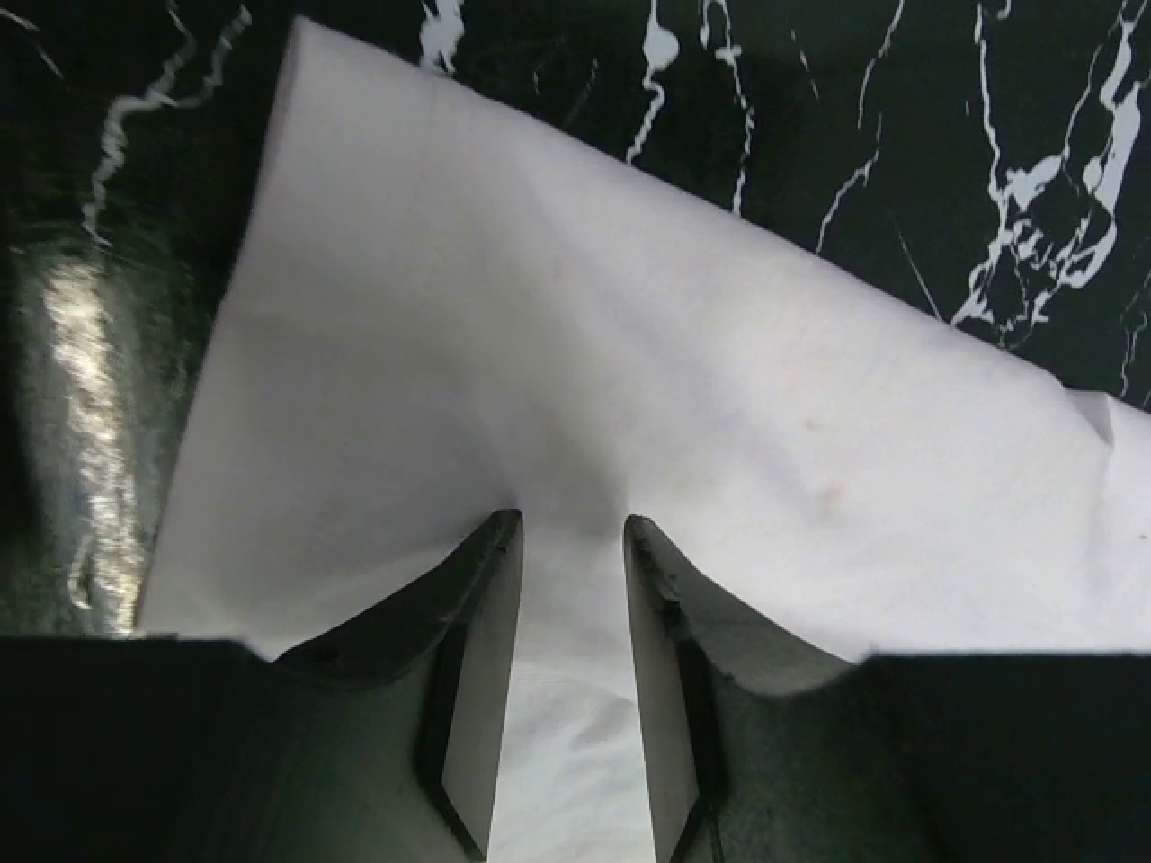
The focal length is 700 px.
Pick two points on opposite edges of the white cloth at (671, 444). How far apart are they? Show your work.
True size ~ 15.6 cm
Endpoints: (497, 809), (771, 236)
Size in pixels = sqrt((771 - 497)**2 + (809 - 236)**2) = 635 px
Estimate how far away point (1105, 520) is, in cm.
23.7
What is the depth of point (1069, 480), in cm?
21.1
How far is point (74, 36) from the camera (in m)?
0.097
